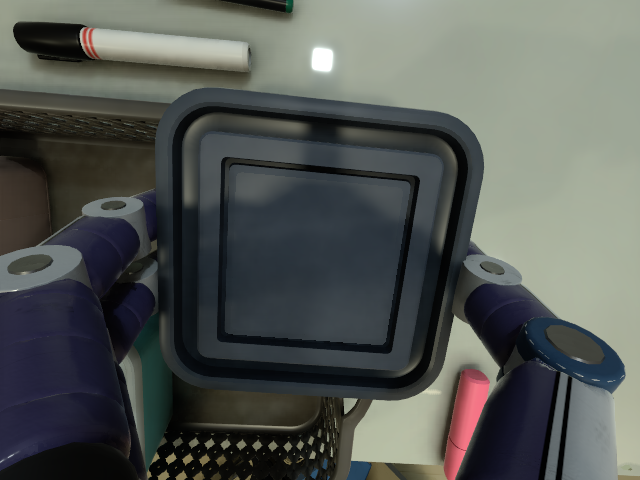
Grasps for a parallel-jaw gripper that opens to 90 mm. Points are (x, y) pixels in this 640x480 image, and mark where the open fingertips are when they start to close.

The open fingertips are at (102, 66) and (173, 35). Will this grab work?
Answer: No

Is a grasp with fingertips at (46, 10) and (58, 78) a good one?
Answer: No

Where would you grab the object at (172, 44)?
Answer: [[141, 17], [145, 84]]

